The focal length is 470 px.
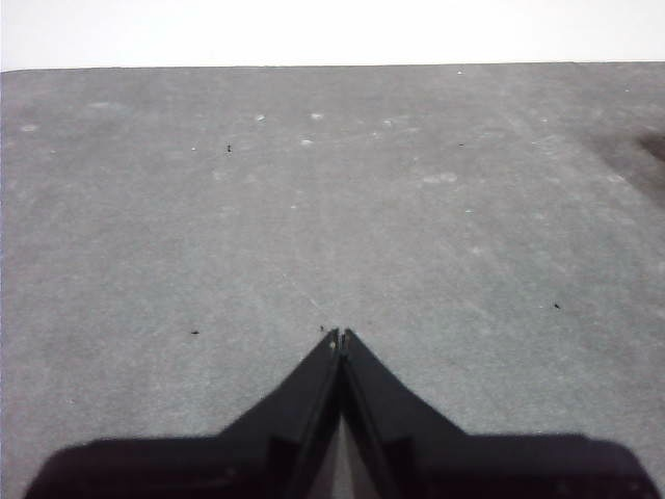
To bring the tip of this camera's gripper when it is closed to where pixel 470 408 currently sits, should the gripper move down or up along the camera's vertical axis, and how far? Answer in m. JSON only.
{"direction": "down", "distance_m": 0.051}

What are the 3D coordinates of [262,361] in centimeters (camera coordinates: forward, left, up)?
(25.4, 4.2, -6.0)

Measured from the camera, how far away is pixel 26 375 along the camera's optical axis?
24.3cm

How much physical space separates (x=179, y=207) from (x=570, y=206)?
32.0 cm

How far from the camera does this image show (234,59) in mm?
680

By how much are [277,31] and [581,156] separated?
0.436 metres

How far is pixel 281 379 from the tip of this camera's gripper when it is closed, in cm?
12.2

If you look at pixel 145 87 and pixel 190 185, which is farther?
pixel 145 87

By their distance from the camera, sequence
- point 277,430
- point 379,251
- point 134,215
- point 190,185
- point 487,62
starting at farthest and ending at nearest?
point 487,62 → point 190,185 → point 134,215 → point 379,251 → point 277,430

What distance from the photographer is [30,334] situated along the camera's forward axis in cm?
26.6

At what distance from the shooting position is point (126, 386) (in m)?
0.240

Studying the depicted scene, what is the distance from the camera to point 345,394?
110 mm

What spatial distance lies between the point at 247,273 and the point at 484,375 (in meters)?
0.159

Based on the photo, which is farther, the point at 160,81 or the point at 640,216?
the point at 160,81

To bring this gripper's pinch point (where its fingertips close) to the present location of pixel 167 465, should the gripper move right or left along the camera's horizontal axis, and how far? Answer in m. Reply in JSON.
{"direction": "left", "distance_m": 0.019}

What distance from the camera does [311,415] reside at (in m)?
0.086

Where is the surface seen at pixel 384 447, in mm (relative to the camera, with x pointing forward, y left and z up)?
(73, -7, -30)

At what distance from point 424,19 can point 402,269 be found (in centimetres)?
50.4

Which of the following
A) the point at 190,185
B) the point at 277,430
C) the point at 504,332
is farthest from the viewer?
the point at 190,185

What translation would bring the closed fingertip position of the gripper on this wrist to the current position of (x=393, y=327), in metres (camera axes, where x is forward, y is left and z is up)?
(0.143, -0.031, -0.019)

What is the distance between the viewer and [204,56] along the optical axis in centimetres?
67.2

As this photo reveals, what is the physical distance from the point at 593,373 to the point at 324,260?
6.83 inches

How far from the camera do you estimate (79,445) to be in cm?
21.4

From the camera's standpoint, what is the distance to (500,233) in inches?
14.09

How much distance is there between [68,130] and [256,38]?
29.7 centimetres

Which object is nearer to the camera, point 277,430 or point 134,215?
point 277,430

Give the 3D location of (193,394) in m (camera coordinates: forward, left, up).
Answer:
(0.237, 0.073, -0.072)
